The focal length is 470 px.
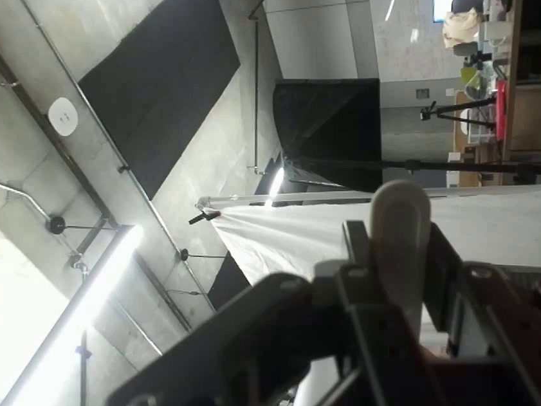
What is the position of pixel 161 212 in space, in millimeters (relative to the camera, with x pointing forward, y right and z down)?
(3737, -843, 69)

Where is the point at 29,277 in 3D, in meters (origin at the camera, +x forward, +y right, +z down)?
(2.871, -1.401, 0.435)

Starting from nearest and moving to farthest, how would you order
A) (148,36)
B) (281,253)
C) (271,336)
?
1. (271,336)
2. (281,253)
3. (148,36)

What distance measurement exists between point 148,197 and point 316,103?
2.326 m

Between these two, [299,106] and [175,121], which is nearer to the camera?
[299,106]

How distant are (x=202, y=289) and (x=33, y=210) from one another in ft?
5.647

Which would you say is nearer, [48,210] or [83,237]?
[48,210]

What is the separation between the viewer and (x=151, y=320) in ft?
12.457

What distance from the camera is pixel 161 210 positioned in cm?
373.6

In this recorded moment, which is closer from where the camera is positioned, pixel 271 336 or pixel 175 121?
pixel 271 336

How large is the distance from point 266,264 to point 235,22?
10.162 feet

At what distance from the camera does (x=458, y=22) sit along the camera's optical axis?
3.051 m

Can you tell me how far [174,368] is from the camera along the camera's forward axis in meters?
0.093

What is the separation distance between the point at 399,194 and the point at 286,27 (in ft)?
17.475

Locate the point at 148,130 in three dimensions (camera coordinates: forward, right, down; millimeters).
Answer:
(3473, -875, -525)

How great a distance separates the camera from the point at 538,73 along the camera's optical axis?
9.415 ft

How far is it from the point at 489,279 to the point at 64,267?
10.931 ft

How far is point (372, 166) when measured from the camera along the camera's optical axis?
4.749ft

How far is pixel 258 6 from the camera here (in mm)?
4812

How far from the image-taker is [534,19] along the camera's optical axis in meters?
2.472

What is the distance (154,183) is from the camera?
355.5cm

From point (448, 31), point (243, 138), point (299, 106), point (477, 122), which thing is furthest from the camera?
point (243, 138)

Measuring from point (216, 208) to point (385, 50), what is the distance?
12.447ft
